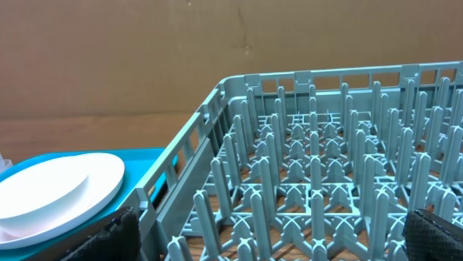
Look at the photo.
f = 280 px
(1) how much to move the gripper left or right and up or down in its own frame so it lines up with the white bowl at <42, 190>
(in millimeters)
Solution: 287 millimeters to the left, then 153 millimeters down.
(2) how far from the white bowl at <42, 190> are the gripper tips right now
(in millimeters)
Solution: About 384 millimeters.
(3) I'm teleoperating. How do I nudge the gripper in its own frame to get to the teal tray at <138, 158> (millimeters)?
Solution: 229 millimeters to the left, then 187 millimeters down, then 332 millimeters forward.
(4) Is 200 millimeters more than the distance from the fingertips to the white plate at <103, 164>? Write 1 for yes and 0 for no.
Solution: 0
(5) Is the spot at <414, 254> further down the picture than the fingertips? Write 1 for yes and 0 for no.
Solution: 1.
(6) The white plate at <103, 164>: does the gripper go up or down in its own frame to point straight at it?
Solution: Down.
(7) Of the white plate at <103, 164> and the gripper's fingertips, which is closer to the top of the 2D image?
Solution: The white plate at <103, 164>.
